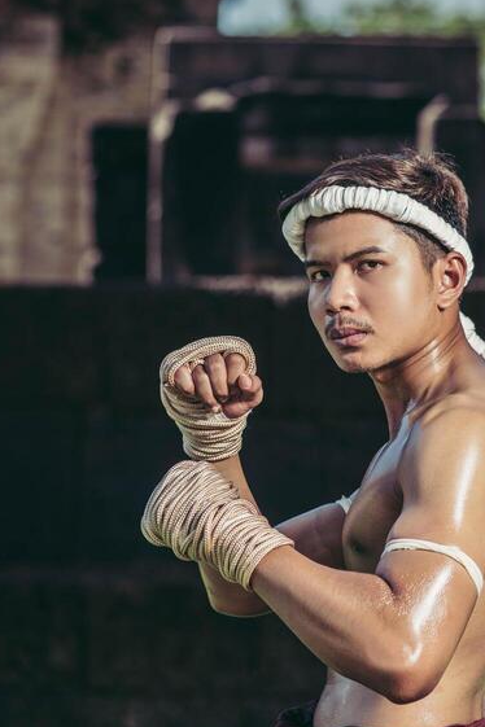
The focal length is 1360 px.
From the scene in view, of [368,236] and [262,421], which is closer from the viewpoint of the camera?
[368,236]

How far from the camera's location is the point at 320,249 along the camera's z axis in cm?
285

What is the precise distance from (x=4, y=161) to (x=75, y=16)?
6.72 ft

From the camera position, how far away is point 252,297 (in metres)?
5.98

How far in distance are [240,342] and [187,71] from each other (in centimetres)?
693

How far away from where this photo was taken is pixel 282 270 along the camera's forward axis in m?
8.37

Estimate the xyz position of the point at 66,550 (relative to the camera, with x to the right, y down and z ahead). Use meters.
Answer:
(-0.77, 0.81, 6.01)

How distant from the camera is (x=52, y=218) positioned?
1756 cm

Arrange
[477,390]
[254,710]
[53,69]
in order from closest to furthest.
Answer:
[477,390] → [254,710] → [53,69]

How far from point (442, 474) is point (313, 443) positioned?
138 inches

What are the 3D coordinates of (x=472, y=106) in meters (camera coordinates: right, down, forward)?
(1.50, -1.68, 8.81)

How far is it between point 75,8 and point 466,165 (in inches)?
407

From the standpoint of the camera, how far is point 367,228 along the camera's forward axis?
2812mm

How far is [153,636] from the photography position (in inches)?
223

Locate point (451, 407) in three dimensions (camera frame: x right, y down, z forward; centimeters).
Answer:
(41, 9, 264)

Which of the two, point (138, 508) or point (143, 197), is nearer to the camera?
point (138, 508)

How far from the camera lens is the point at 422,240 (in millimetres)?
2844

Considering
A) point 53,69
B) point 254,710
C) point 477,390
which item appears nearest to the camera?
point 477,390

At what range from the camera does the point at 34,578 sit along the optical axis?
5.71 m

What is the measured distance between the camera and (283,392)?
598cm

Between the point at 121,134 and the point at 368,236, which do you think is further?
the point at 121,134

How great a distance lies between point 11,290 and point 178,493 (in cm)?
354

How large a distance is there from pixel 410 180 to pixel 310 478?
3225mm
